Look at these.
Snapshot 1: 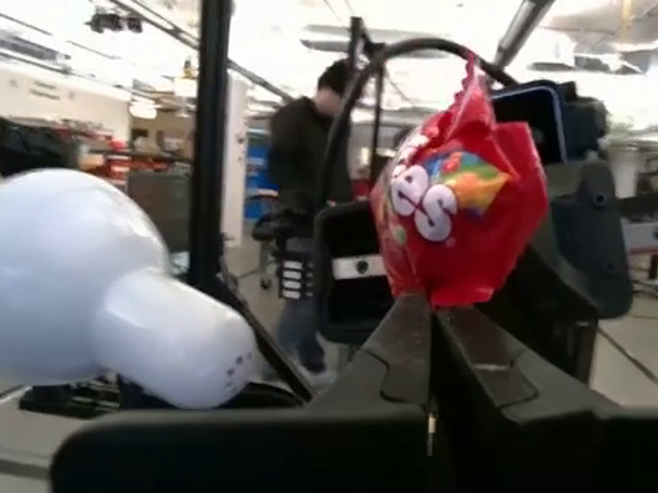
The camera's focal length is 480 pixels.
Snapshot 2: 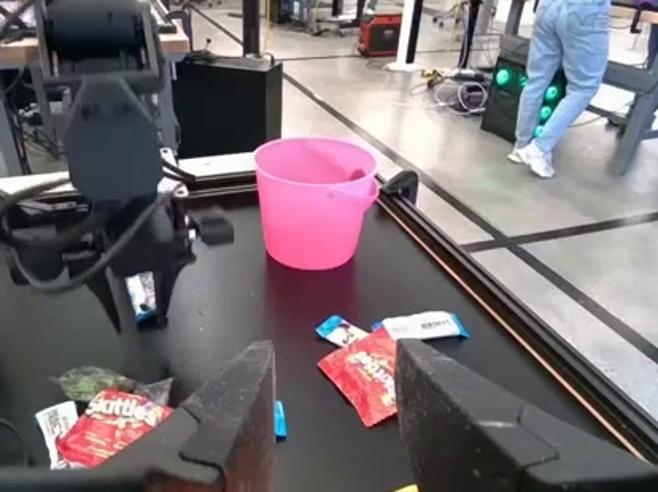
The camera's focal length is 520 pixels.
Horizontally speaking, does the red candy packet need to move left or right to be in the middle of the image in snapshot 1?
left
